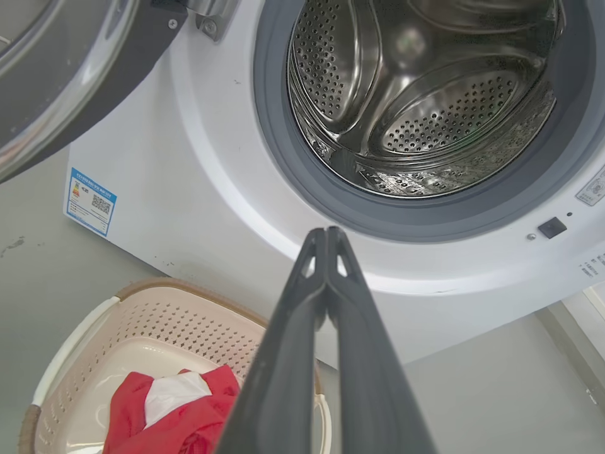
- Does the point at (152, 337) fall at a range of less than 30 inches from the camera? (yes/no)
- Yes
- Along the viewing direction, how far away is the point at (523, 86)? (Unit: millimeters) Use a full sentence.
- The camera sees the point at (523, 86) at a depth of 576 millimeters.
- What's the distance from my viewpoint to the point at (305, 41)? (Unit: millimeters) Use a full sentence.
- From the viewpoint of this photo, the point at (305, 41) is 636 millimeters away.
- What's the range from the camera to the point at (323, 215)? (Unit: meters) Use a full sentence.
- From the lens, the point at (323, 215) is about 0.405 meters away.
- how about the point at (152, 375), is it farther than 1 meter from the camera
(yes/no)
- No
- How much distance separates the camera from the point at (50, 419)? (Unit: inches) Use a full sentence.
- Seen from the camera, the point at (50, 419) lies at a depth of 13.7 inches.
